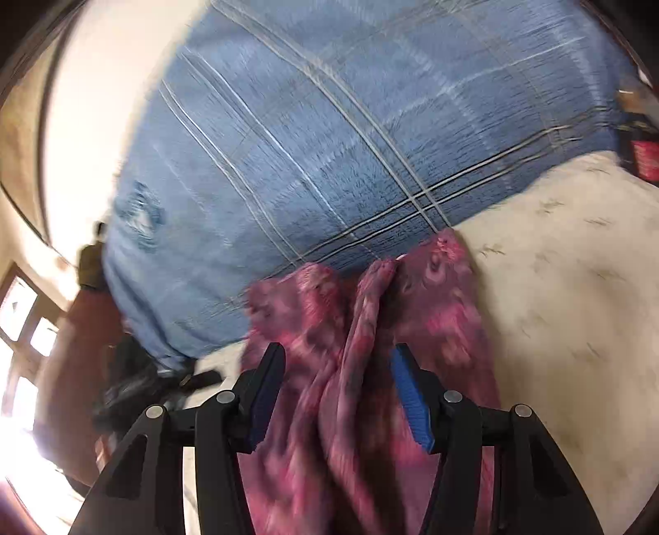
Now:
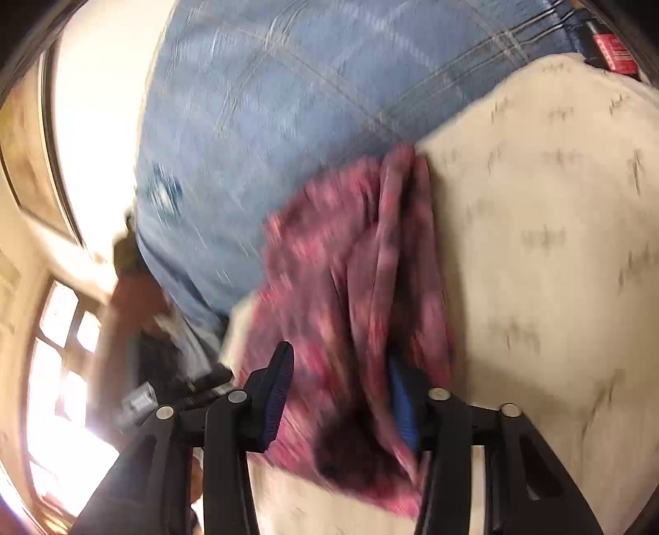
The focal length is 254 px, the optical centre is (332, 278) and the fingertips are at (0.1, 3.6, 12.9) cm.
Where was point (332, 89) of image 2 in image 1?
[378, 146]
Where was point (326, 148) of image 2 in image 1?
[352, 210]
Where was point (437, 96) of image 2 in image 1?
[487, 182]
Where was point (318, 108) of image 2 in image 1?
[355, 162]
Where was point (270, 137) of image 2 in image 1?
[285, 183]
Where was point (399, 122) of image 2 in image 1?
[442, 202]
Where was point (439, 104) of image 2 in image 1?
[486, 191]
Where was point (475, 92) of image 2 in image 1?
[519, 183]
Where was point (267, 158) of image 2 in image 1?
[276, 204]
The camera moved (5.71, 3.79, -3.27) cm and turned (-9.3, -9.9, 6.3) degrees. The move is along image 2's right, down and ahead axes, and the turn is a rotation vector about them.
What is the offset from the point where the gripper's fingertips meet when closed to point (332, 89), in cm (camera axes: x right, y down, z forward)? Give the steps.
Same point in image 1: (378, 146)
Lens distortion: large, but it mostly cancels out here
Corrected for the turn = (378, 146) rotated by (9.3, 9.9, -6.3) degrees = (413, 72)
Parallax in x = 413 - 332 = 81 px
Pixels from centre = 413 - 332 = 81 px
Depth = (focal length · move right - pixels from centre · move ahead) / parallax = (254 · 5.71 - 81 · (-3.27)) / 81 = (1450.34 - (-264.87)) / 81 = 1715.21 / 81 = 21.2 cm
Right of the camera ≈ 0.0 cm
Down from the camera ≈ -19.8 cm
Offset = (right, down, depth) - fingertips = (0.0, -19.8, 21.2) - (0.1, 3.6, 12.9) = (-0.1, -23.4, 8.3) cm
Is that point where the fingertips would close? no
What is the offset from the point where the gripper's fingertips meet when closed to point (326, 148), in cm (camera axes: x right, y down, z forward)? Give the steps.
Same point in image 1: (352, 210)
Lens distortion: small
Corrected for the turn = (352, 210) rotated by (9.3, 9.9, -6.3) degrees = (389, 156)
Parallax in x = 389 - 326 = 63 px
Pixels from centre = 389 - 332 = 57 px
Depth = (focal length · move right - pixels from centre · move ahead) / parallax = (254 · 5.71 - 57 · (-3.27)) / 63 = (1450.34 - (-186.39)) / 63 = 1636.73 / 63 = 26.0 cm
Right of the camera ≈ -0.7 cm
Down from the camera ≈ -14.8 cm
Offset = (right, down, depth) - fingertips = (-0.7, -14.8, 26.0) - (0.1, 3.6, 12.9) = (-0.8, -18.4, 13.1) cm
Is that point where the fingertips would close? no
